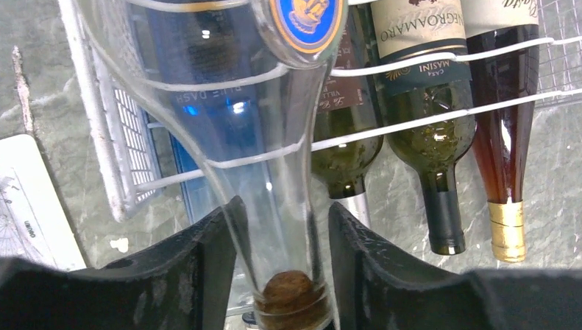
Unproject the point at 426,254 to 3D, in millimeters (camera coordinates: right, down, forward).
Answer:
(140, 92, 322)

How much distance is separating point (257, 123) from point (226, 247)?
0.05 meters

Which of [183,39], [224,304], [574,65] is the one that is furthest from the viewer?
[574,65]

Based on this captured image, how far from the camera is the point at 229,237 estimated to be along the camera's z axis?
119 millimetres

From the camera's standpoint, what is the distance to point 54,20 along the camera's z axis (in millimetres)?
232

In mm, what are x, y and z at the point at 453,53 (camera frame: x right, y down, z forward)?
(122, -84, 235)

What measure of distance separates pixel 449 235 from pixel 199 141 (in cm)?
24.6

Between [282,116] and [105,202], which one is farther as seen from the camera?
[105,202]

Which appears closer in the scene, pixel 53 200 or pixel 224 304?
pixel 224 304

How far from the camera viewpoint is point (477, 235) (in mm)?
343

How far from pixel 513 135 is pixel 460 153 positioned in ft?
0.24

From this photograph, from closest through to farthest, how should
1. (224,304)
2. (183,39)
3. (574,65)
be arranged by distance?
(183,39) → (224,304) → (574,65)

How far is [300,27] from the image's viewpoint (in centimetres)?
8.8

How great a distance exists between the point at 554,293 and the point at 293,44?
7.8 centimetres

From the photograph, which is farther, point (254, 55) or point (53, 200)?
point (53, 200)

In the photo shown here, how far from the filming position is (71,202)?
0.23 m

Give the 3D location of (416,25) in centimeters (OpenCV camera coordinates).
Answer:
(9.4, -10.4, 23.3)

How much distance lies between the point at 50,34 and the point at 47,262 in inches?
6.39

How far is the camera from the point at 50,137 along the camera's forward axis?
0.23 m

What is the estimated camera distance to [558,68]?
0.39 metres

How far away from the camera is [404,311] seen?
0.05m

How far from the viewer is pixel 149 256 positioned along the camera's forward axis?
7.9cm

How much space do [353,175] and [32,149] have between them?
0.750ft
